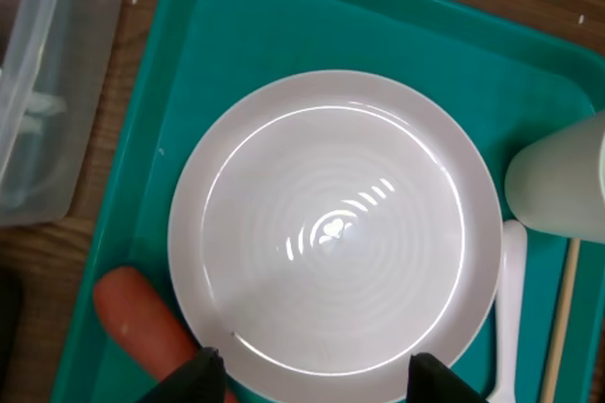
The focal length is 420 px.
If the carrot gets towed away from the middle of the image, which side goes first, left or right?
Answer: left
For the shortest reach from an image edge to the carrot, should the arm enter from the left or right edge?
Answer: left
